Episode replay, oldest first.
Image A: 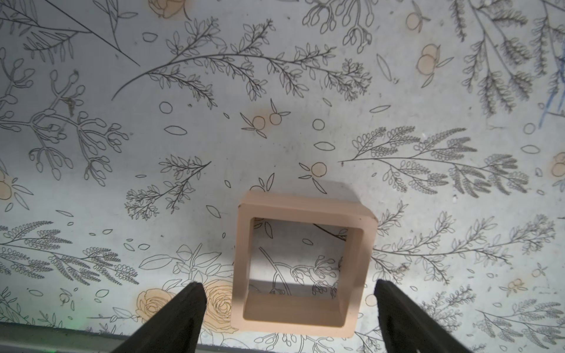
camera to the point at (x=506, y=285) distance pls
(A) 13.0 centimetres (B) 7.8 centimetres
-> A
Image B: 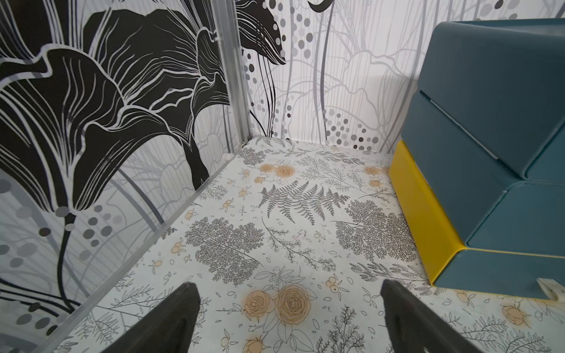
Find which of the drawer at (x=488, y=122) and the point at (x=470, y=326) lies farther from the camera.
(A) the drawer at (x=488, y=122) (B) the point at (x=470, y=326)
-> B
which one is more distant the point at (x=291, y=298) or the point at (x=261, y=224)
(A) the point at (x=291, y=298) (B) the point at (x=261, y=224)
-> B
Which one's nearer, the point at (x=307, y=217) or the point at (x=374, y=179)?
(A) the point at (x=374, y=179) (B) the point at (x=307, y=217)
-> B
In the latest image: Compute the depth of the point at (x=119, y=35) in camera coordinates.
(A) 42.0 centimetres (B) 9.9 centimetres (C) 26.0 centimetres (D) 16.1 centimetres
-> C
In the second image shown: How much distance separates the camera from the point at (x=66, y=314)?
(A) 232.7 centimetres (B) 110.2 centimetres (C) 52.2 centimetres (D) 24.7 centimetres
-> D
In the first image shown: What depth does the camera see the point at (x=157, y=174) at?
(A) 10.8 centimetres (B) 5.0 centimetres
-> A
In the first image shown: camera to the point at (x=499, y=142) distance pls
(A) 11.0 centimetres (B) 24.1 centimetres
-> A
